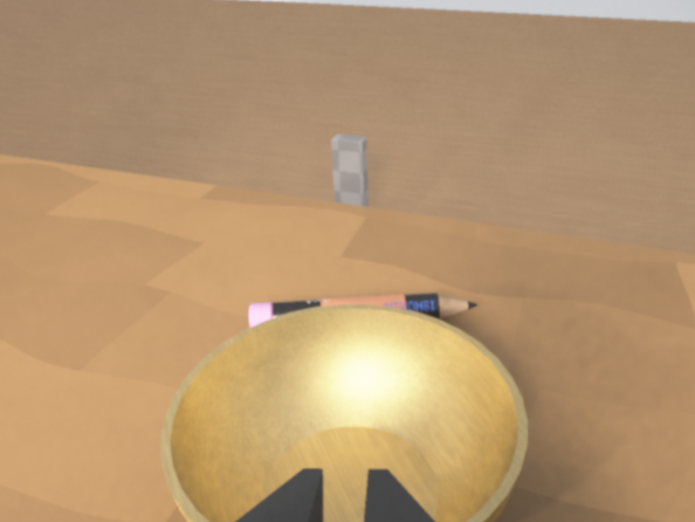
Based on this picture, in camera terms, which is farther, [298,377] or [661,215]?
[661,215]

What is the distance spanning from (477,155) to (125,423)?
2.31 m

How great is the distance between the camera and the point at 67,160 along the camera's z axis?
2.57m

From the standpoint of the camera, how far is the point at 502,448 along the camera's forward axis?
8.91 inches

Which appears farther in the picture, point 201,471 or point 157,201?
point 157,201

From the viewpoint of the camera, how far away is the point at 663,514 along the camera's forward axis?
0.24 metres

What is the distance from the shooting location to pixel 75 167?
1.672 feet

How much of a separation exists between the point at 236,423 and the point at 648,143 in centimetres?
258.4

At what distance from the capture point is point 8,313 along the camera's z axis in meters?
0.36

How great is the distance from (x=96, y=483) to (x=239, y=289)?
130 millimetres

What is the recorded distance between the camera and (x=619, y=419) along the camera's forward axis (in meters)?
0.27

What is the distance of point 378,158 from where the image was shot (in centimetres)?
248.5

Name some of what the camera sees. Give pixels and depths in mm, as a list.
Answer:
- bowl (346, 419): 273 mm
- marker (407, 302): 325 mm

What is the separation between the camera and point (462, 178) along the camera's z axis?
2.32 metres

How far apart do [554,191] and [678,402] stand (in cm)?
202.0

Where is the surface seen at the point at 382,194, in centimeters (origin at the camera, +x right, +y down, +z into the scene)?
(11.3, -21.6, 223.5)

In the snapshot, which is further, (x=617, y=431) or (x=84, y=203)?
(x=84, y=203)

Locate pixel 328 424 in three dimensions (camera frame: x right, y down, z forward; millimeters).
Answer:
(-7, 64, 272)
